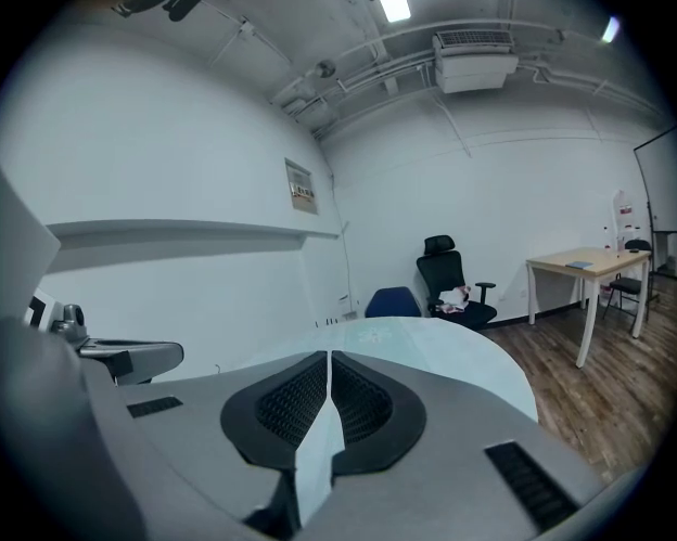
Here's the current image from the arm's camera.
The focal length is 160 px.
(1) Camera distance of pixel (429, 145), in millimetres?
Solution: Depth: 1493 mm.
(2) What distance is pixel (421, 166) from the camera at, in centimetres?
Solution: Looks like 157.8 cm.
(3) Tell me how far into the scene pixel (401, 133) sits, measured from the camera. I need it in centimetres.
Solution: 158.5 cm, roughly.
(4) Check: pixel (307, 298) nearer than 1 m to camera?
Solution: no
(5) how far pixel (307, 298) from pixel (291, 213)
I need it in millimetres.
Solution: About 793 mm apart.
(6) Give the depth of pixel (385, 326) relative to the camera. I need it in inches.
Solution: 30.1 in, roughly.
